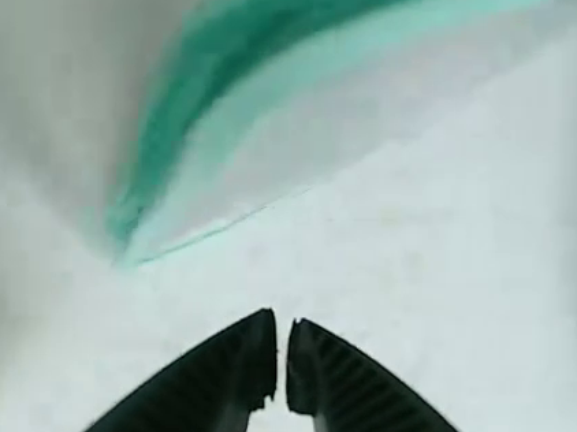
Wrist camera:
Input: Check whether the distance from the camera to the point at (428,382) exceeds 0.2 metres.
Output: yes
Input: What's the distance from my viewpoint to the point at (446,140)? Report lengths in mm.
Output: Around 363 millimetres.
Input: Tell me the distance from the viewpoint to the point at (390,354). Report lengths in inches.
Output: Around 13.9 inches.
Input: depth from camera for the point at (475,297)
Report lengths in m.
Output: I'd estimate 0.380 metres.
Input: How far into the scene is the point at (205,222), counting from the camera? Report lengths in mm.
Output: Close to 298 millimetres.
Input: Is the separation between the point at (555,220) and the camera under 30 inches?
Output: yes
